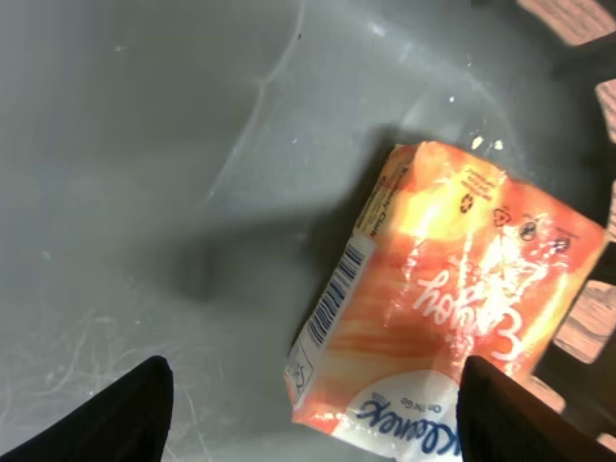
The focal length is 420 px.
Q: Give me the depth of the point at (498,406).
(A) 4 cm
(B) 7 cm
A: B
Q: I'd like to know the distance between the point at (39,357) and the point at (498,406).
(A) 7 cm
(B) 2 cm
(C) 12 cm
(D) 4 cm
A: C
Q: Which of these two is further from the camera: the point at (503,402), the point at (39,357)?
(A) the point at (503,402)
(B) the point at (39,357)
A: B
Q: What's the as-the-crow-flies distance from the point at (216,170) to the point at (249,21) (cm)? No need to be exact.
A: 4 cm
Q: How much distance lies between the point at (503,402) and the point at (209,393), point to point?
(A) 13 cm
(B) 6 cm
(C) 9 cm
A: C
